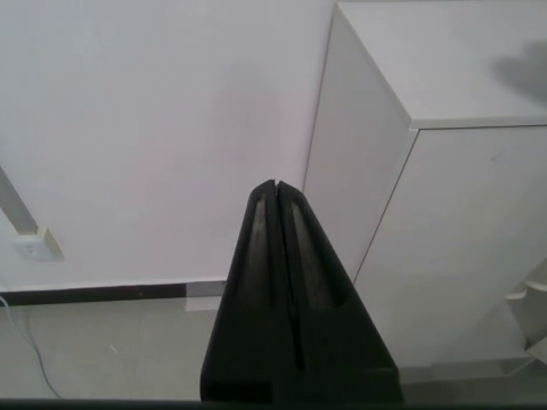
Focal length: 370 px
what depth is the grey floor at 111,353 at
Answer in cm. 77.6 cm
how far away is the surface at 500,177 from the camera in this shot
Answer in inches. 13.5 in
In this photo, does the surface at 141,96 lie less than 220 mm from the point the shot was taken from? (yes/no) no
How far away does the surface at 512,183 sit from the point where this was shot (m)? 0.353 m
